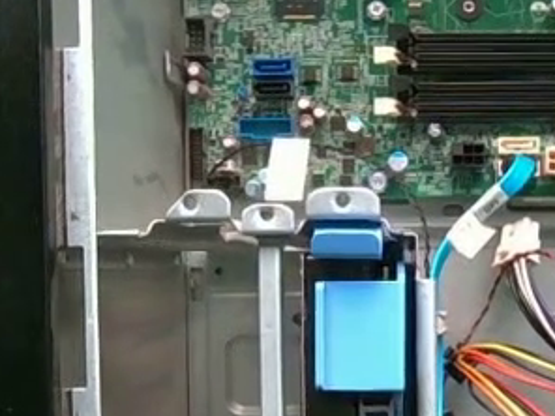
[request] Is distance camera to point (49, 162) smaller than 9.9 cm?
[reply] no
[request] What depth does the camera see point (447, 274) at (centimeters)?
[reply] 31.9 cm
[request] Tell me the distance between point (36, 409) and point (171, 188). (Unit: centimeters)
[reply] 15.7 cm
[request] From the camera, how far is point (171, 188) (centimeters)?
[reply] 31.5 cm
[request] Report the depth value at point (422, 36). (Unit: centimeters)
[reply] 31.0 cm
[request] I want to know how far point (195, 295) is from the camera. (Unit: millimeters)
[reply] 338 mm
